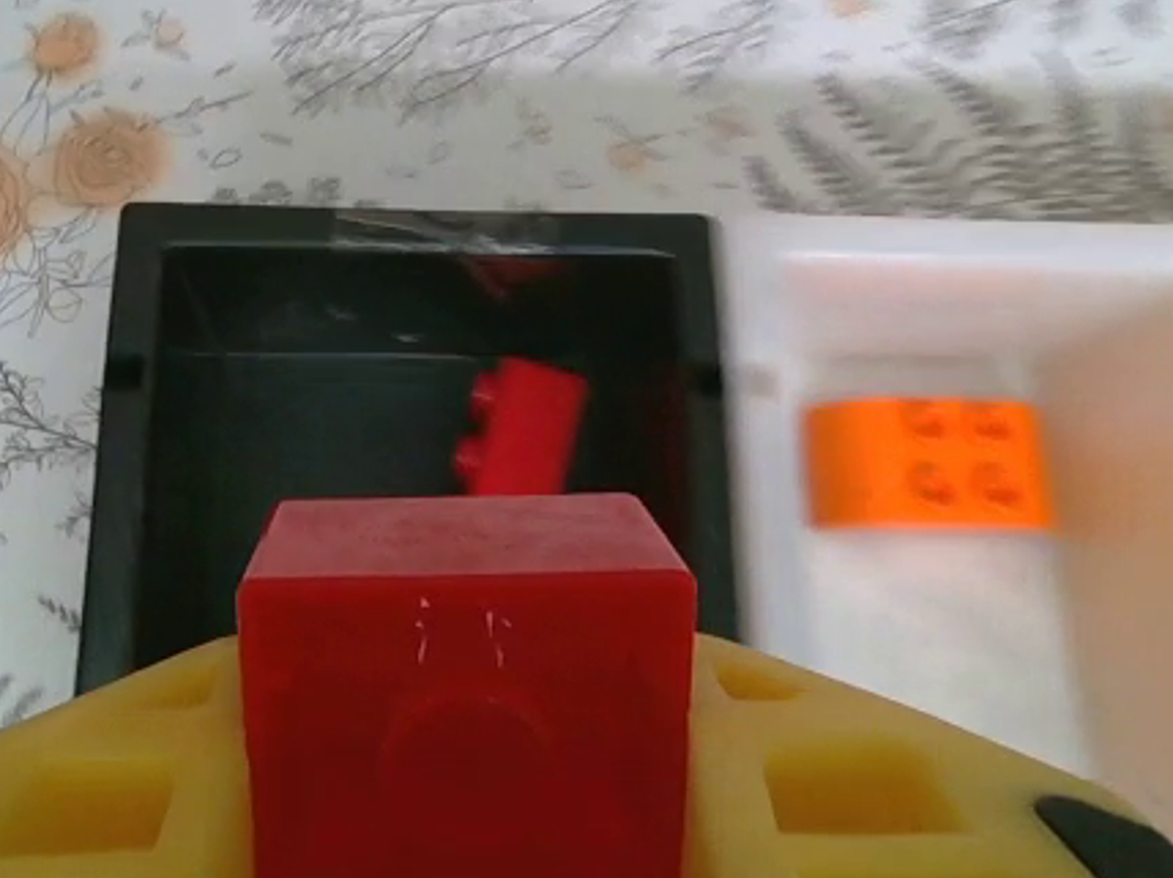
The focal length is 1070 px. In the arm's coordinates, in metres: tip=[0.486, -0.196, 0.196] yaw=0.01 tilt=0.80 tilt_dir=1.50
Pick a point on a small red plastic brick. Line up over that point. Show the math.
Small red plastic brick: pixel (468, 666)
Spot straight below the gripper: (464, 689)
Gap right in the image ≈ -0.002 m
Gap up in the image ≈ 0.002 m
Image right, in the arm's axes = (cos(yaw), sin(yaw)) = (cos(0.01), sin(0.01)) = (1.000, 0.010)
Image up, in the arm's axes = (-sin(yaw), cos(yaw)) = (-0.010, 1.000)
Move = gap right × image right + gap up × image up = -0.002 × (1.000, 0.010) + 0.002 × (-0.010, 1.000) = (-0.002, 0.002) m
Target = tip + move = (0.486, -0.196) + (-0.002, 0.002) = (0.484, -0.194) m
Length of the move = √((-0.002)² + 0.002²) = 0.003 m
Lined up before moving (within 0.02 m)? 0.003 < 0.02, so yes
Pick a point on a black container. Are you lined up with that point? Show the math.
Black container: pixel (299, 351)
Spot straight below the gripper: (464, 689)
Gap right in the image ≈ -0.026 m
Gap up in the image ≈ 0.081 m
Image right, in the arm's axes = (cos(yaw), sin(yaw)) = (cos(0.01), sin(0.01)) = (1.000, 0.010)
Image up, in the arm's axes = (-sin(yaw), cos(yaw)) = (-0.010, 1.000)
Move = gap right × image right + gap up × image up = -0.026 × (1.000, 0.010) + 0.081 × (-0.010, 1.000) = (-0.027, 0.081) m
Target = tip + move = (0.486, -0.196) + (-0.027, 0.081) = (0.459, -0.115) m
Length of the move = √((-0.027)² + 0.081²) = 0.085 m
Lined up (within 0.02 m)? 0.085 ≥ 0.02, so no
